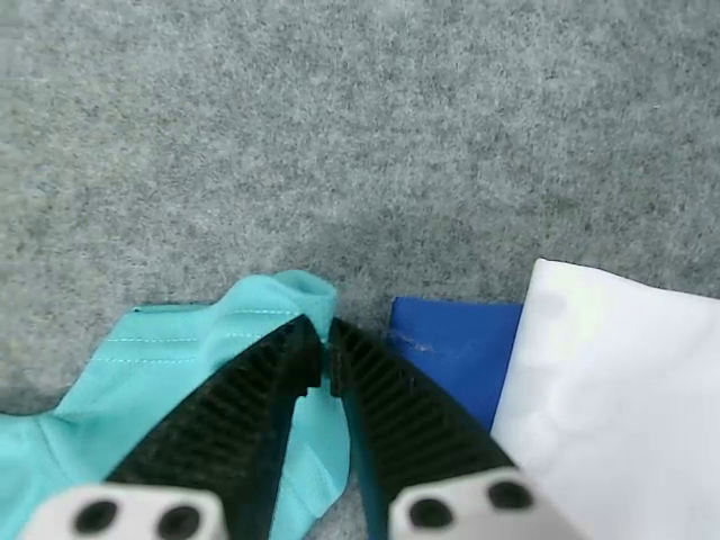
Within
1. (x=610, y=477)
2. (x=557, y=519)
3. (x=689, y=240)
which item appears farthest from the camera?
(x=689, y=240)

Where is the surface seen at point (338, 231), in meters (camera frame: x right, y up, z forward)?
(-0.005, 0.011, 0.176)

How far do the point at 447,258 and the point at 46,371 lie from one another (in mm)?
143

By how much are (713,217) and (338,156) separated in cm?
13.5

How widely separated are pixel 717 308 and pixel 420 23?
13.0 cm

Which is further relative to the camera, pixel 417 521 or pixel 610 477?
pixel 610 477

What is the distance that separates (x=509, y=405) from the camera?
0.158 metres

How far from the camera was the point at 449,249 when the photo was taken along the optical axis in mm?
178

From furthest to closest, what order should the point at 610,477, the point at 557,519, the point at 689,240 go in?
1. the point at 689,240
2. the point at 610,477
3. the point at 557,519

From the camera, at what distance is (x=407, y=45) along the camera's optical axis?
0.571ft

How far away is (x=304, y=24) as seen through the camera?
17.2 centimetres

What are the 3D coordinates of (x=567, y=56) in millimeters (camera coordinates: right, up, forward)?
(74, 71, 176)

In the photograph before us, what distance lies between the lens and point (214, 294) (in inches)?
6.93

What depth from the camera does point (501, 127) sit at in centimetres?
17.7

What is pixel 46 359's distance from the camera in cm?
17.6

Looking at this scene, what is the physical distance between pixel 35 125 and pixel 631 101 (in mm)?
203

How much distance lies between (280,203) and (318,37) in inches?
2.24

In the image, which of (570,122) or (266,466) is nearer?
(266,466)

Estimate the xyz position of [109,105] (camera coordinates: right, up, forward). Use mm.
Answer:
(-81, 53, 171)

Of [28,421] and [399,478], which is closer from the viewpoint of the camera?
[399,478]

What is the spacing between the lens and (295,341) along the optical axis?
123mm

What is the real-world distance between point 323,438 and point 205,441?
6.7 centimetres

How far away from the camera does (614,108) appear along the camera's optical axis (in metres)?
0.178
